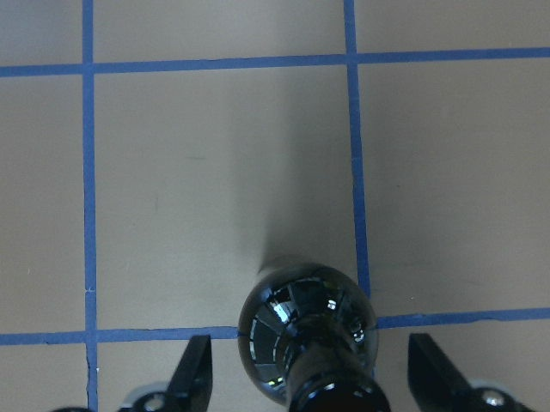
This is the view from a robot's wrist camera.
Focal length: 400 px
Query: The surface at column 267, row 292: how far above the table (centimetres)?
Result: 16 cm
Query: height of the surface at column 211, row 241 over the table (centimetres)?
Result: 0 cm
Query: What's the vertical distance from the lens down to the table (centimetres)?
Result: 36 cm
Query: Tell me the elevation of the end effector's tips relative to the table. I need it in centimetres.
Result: 19 cm
